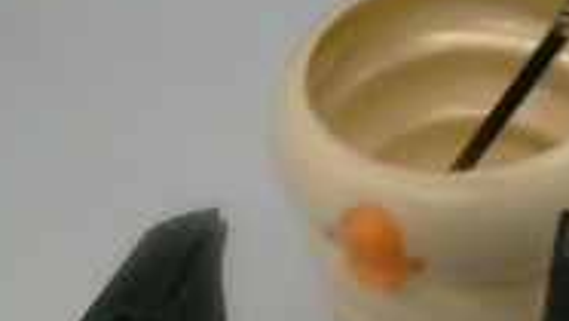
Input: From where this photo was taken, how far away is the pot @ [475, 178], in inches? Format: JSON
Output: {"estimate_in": 5.5}
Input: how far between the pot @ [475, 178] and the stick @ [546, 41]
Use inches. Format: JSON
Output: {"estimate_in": 2.5}
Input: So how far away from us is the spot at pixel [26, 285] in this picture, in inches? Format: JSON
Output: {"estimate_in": 11.3}
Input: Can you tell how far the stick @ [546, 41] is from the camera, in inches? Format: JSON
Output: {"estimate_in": 7.2}
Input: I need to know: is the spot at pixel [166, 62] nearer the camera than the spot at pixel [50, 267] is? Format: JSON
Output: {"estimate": false}
